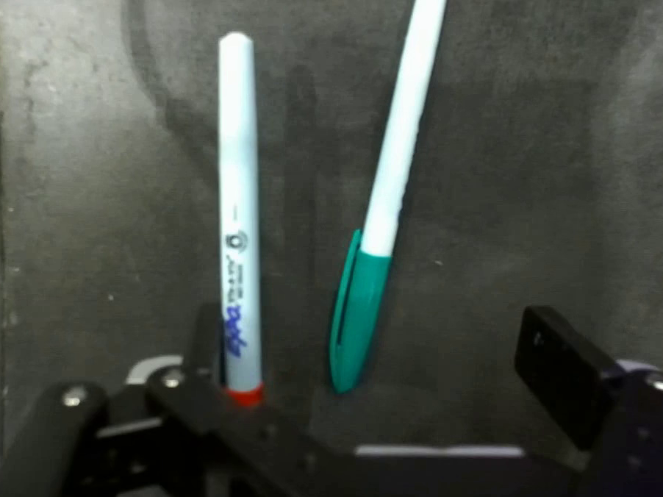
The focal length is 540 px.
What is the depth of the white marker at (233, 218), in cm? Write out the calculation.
Physical size ≈ 1.1 cm
Edge pixels: (220, 219), (258, 218)
Size in pixels = √((258 − 220)² + (219 − 218)²) = 38 px
Depth = focal length × physical size ÷ size in pixels = 540 × 1.1 ÷ 38 = 15.6 cm
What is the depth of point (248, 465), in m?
0.085
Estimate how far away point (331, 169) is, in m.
0.179
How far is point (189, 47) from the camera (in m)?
0.169
